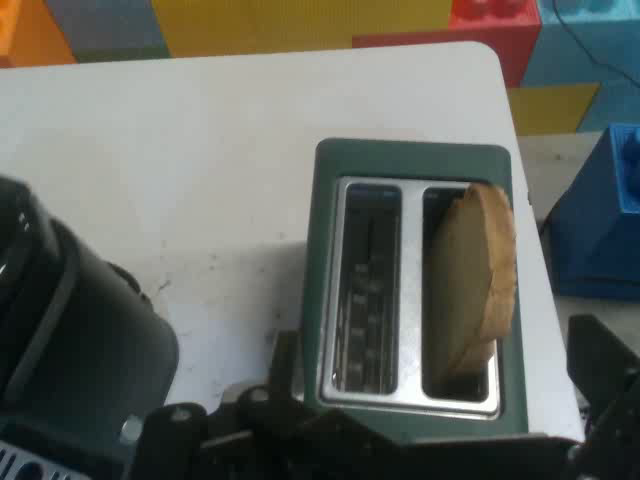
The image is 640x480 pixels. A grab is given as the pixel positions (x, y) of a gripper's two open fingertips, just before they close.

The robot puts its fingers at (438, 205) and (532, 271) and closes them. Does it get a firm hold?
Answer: Yes

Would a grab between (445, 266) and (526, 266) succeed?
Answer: Yes

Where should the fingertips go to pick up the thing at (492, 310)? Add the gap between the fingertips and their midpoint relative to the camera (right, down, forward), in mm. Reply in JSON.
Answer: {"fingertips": [[445, 265], [525, 270]], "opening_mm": 42, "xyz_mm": [90, 16, 332]}

